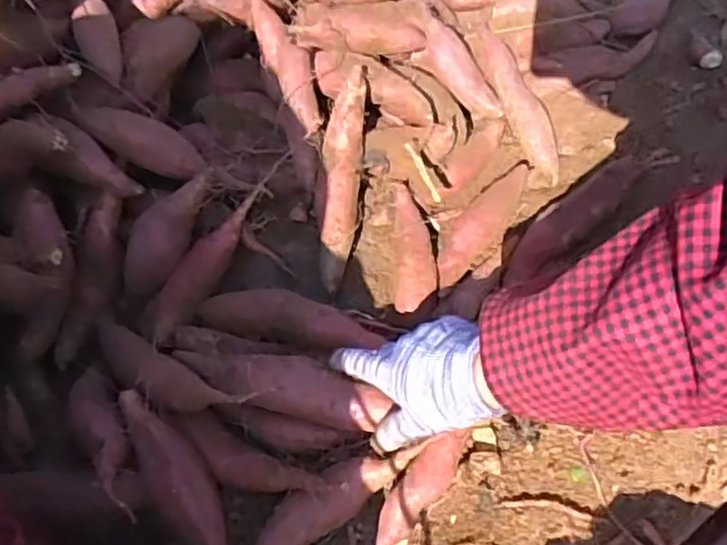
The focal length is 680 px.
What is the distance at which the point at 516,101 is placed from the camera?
0.672 metres

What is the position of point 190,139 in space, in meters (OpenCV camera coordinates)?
(-0.167, -0.129, 0.667)

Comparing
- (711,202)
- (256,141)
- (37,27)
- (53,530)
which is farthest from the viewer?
(256,141)

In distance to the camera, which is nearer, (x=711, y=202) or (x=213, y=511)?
(x=711, y=202)

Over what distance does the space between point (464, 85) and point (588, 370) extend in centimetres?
39.9

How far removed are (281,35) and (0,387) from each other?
16.19 inches

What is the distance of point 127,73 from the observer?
65.2 centimetres

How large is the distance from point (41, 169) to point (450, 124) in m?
0.374

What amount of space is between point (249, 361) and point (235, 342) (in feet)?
0.177

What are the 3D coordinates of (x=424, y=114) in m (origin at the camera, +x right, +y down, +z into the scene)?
(0.058, -0.150, 0.636)

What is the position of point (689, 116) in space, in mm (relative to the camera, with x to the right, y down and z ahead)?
(355, -171, 711)

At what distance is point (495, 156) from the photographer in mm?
665

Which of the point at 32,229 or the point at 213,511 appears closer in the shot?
the point at 213,511

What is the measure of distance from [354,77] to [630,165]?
0.918 feet

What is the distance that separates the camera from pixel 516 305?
1.370 feet

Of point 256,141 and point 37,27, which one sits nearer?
point 37,27

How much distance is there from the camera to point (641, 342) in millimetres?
353

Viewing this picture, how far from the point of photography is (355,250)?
26.36 inches

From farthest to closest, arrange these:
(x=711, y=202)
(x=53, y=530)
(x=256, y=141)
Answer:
(x=256, y=141) → (x=53, y=530) → (x=711, y=202)

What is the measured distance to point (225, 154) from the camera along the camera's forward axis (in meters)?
0.674

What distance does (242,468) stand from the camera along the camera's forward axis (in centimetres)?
54.1

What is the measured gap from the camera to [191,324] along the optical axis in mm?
623

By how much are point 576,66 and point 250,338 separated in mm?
448
